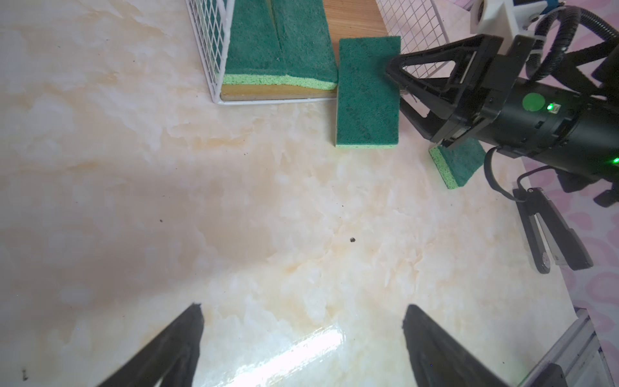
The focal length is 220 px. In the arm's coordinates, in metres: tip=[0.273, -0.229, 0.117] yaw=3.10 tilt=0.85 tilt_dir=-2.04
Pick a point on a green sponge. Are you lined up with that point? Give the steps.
Green sponge: pixel (368, 93)
Spot straight below the gripper: (244, 290)
Offset right in the picture ≈ 0.115 m
Offset up in the picture ≈ 0.195 m
Picture right, in the arm's axes = (cos(yaw), sin(yaw)) = (cos(3.10), sin(3.10)) = (-0.999, 0.042)
Picture up, in the arm's axes = (-sin(yaw), cos(yaw)) = (-0.042, -0.999)
Move = offset right * picture right + offset up * picture up = 0.115 * (-0.999, 0.042) + 0.195 * (-0.042, -0.999) = (-0.123, -0.190) m
Goal = tip + move = (0.273, -0.229) + (-0.123, -0.190) = (0.150, -0.419) m
Length of the move = sqrt((-0.123)^2 + (-0.190)^2) = 0.226 m
Lined up (within 0.02 m)? 0.226 >= 0.02, so no
